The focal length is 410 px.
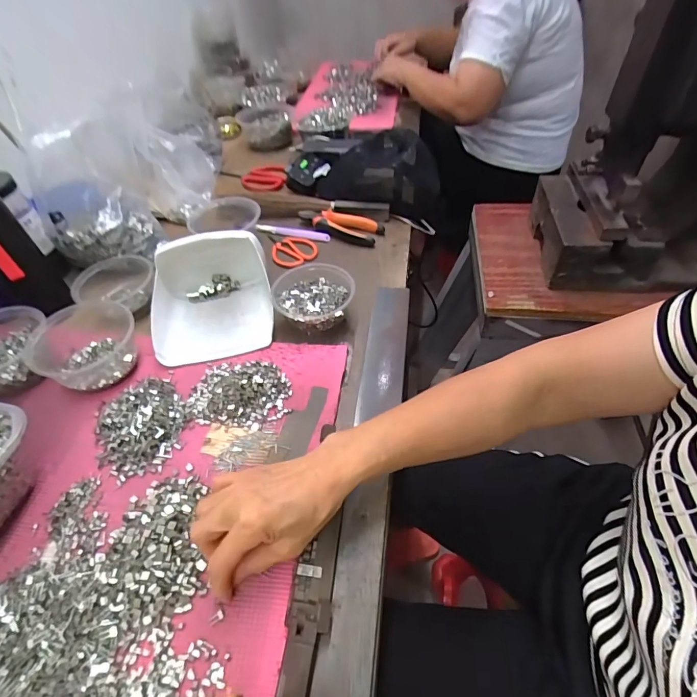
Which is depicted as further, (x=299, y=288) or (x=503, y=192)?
(x=503, y=192)

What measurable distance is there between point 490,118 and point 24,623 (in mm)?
1246

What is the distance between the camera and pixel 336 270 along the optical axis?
21.67 inches

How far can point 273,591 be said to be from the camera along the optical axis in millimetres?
333

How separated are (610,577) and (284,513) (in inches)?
11.87

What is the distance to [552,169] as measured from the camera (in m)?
1.161

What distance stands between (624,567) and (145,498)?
406mm

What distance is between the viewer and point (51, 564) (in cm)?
35.6

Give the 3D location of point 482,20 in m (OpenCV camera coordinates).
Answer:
(0.277, -0.677, 0.839)

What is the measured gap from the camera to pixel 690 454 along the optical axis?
10.21 inches

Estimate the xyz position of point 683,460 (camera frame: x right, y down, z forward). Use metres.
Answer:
(0.215, 0.072, 0.261)

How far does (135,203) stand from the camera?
2.141 ft

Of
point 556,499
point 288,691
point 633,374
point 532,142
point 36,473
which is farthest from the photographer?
point 532,142

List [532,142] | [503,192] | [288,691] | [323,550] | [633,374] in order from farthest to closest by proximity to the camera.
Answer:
[503,192]
[532,142]
[323,550]
[633,374]
[288,691]

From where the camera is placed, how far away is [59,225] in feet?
1.856

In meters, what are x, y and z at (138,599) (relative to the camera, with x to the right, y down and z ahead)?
(-0.169, 0.203, 0.328)

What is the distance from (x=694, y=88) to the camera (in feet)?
1.430

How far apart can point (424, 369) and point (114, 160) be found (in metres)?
0.887

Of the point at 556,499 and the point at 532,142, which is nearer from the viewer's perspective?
the point at 556,499

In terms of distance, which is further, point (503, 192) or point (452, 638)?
point (503, 192)

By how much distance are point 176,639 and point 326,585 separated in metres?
0.120

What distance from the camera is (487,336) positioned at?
0.640 m

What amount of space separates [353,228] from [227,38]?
0.931m
